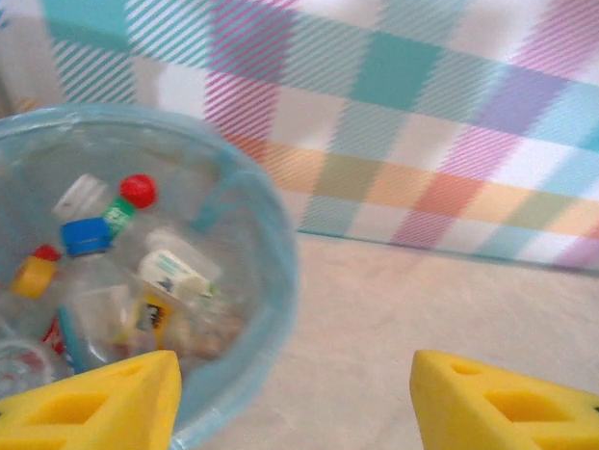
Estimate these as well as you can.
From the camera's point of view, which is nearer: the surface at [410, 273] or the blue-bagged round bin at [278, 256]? the blue-bagged round bin at [278, 256]
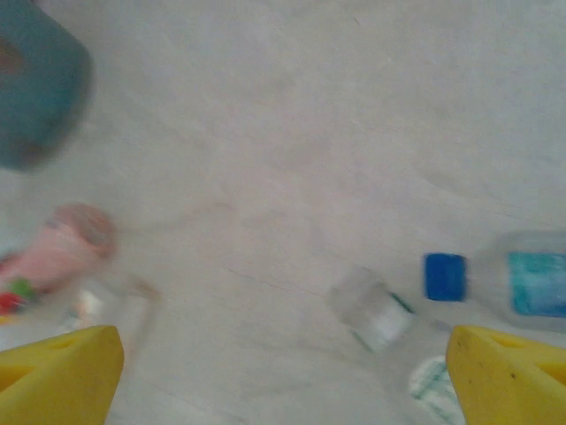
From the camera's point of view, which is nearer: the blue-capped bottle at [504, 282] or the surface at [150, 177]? the blue-capped bottle at [504, 282]
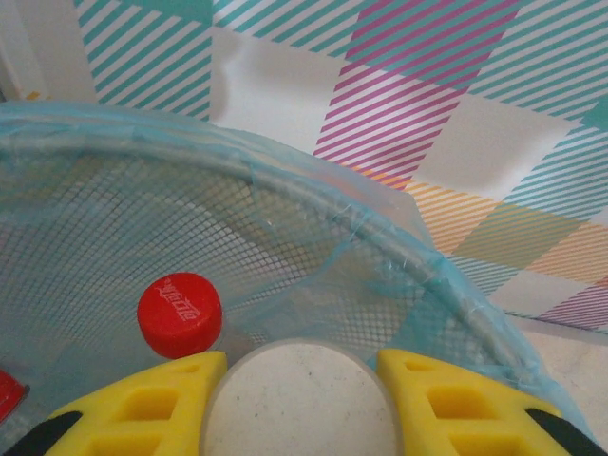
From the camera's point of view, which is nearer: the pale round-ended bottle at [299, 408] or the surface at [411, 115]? the pale round-ended bottle at [299, 408]
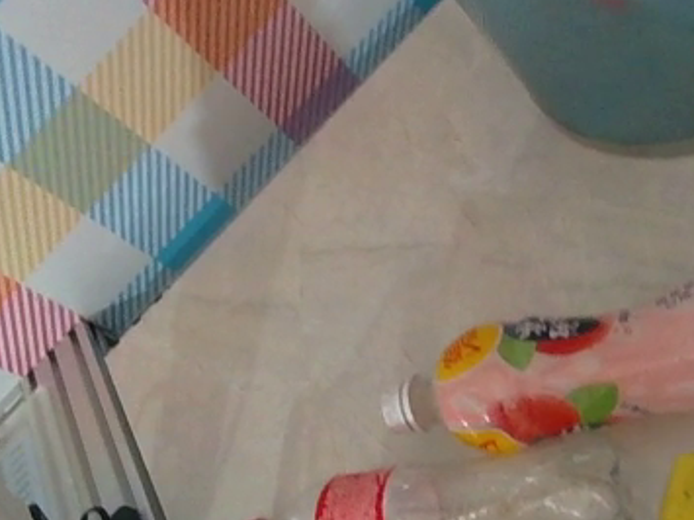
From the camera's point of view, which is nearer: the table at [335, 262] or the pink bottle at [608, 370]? the pink bottle
